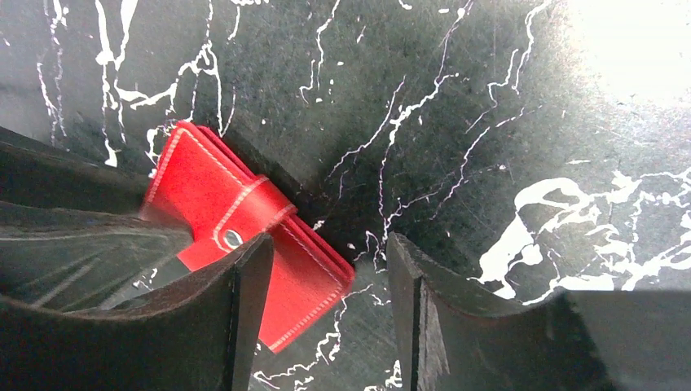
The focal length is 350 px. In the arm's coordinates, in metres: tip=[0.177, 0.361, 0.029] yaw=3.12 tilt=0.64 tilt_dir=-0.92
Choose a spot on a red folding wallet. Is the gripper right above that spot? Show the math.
Red folding wallet: at (207, 191)
Spot straight below the gripper: (340, 227)
Error right in the picture ≈ -0.055 m
Error up in the picture ≈ 0.017 m
Picture right, in the arm's axes = (cos(yaw), sin(yaw)) = (cos(3.12), sin(3.12)) = (-1.000, 0.022)
Picture up, in the arm's axes = (-sin(yaw), cos(yaw)) = (-0.022, -1.000)
Move = error right × picture right + error up × picture up = -0.055 × (-1.000, 0.022) + 0.017 × (-0.022, -1.000) = (0.055, -0.018) m
New position = tip + move = (0.177, 0.361) + (0.055, -0.018) = (0.232, 0.343) m
Distance to move = √(0.055² + (-0.018)²) = 0.058 m
Lined up (within 0.02 m)? 0.058 ≥ 0.02, so no
